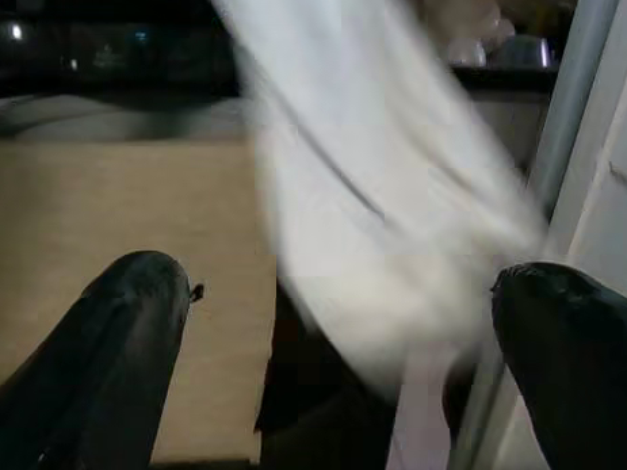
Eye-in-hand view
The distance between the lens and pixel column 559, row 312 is 8.2 centimetres.
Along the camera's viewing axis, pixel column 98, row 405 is 6.2 centimetres out.
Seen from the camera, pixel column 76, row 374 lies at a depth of 6.3 centimetres.
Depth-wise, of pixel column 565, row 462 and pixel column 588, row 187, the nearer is pixel column 565, row 462.
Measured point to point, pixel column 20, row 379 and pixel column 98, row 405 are 1.0 centimetres apart.
